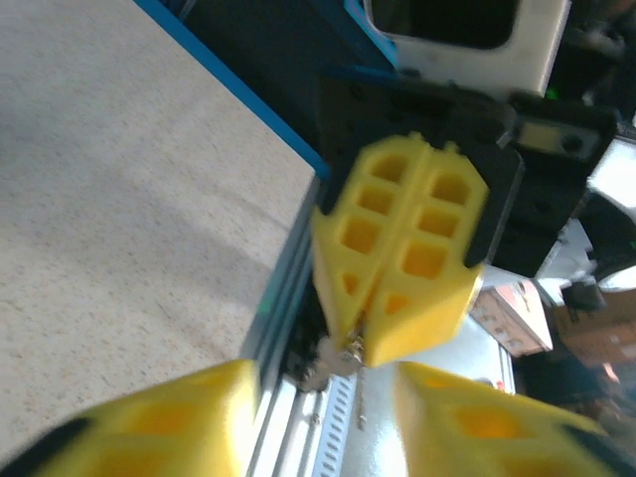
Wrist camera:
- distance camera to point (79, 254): 35.8 cm
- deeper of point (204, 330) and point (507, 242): point (204, 330)
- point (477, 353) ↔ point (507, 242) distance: 72.8 cm
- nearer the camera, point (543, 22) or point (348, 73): point (543, 22)
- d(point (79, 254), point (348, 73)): 32.7 cm
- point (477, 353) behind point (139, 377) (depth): 44.5 cm
